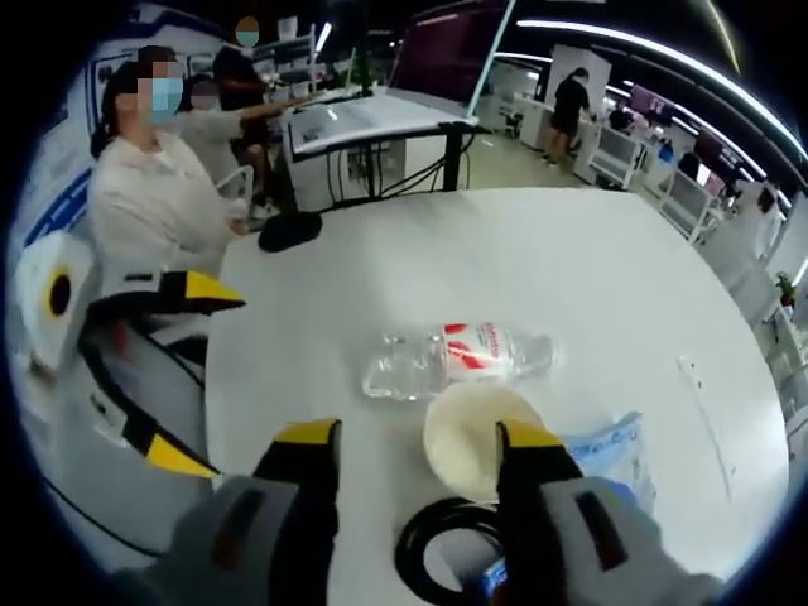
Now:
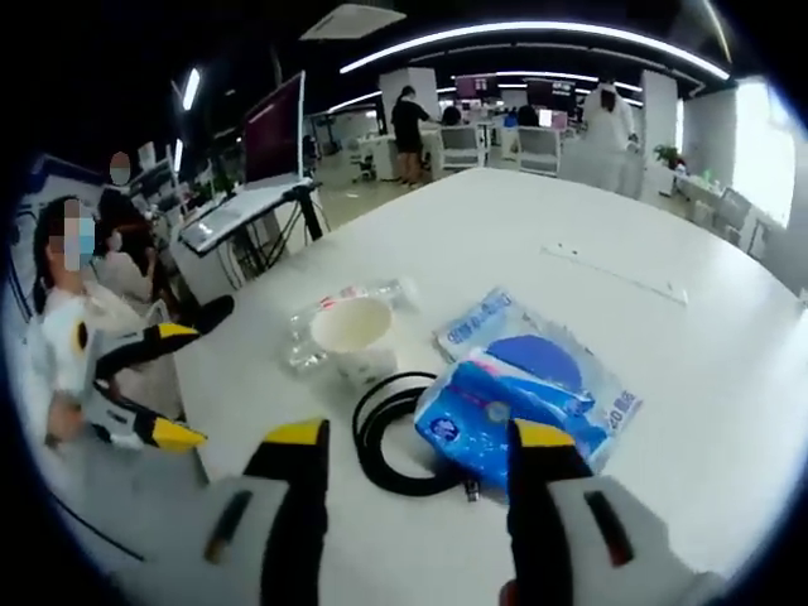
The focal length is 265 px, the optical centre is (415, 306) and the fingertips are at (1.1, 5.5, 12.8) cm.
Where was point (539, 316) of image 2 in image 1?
[646, 466]
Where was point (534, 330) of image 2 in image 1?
[633, 480]
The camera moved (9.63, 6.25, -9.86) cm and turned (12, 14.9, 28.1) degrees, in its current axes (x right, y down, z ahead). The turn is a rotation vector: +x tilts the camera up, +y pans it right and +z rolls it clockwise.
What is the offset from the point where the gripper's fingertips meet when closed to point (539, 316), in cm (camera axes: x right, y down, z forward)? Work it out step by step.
Same point in image 1: (646, 466)
Lens distortion: too large to triangulate
Estimated depth ≈ 28.0 cm
Right of the camera ≈ 14.2 cm
Down from the camera ≈ 1.1 cm
From the fingertips = (right, down, depth) - fingertips = (14.2, 1.1, 28.0) - (1.1, 5.5, 12.8) = (13.1, -4.4, 15.2) cm
Between the fingers? no
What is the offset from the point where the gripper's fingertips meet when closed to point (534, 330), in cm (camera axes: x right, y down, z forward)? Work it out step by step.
Same point in image 1: (633, 480)
Lens distortion: too large to triangulate
Estimated depth ≈ 26.9 cm
Right of the camera ≈ 13.0 cm
Down from the camera ≈ 2.6 cm
From the fingertips = (right, down, depth) - fingertips = (13.0, 2.6, 26.9) - (1.1, 5.5, 12.8) = (11.9, -2.9, 14.1) cm
Between the fingers? no
